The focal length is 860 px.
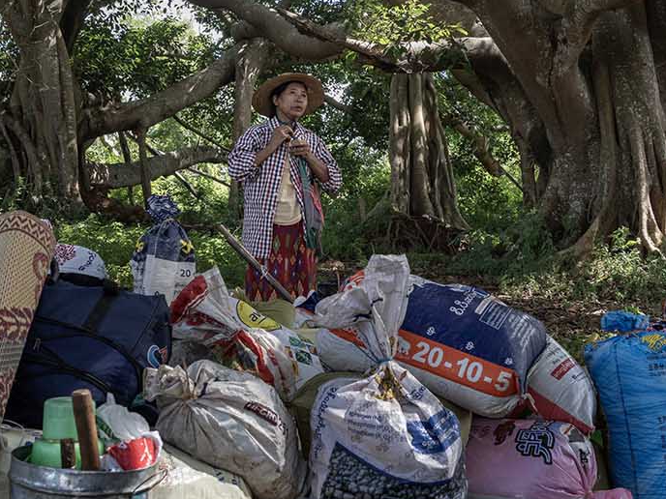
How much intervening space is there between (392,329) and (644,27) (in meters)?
7.15

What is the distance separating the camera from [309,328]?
3.45m

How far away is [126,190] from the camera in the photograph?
16207 millimetres

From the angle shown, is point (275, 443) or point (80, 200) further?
point (80, 200)

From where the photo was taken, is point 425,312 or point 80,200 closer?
point 425,312

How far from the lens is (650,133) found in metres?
8.60

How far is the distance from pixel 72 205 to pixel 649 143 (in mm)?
6941

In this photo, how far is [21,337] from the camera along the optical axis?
8.49 ft

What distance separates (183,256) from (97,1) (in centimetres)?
859

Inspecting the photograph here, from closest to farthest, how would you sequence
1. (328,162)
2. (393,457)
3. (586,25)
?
(393,457) → (328,162) → (586,25)

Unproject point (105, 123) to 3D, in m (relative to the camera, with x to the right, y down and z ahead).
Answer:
(-3.43, -1.90, 12.96)

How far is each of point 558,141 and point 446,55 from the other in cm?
157

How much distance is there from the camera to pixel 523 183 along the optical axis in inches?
401

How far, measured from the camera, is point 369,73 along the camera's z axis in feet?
47.1

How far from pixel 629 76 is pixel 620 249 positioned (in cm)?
191

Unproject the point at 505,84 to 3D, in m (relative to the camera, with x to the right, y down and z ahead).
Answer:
(2.01, -1.92, 9.99)

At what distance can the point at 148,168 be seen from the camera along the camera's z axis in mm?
14102

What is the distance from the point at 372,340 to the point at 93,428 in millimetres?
1083

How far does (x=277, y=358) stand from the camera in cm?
307

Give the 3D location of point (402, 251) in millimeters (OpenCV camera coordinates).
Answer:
(846, 30, 10512)

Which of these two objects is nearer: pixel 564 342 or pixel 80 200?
pixel 564 342

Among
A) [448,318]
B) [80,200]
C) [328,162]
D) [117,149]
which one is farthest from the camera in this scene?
[117,149]

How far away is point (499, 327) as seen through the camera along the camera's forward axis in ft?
9.99
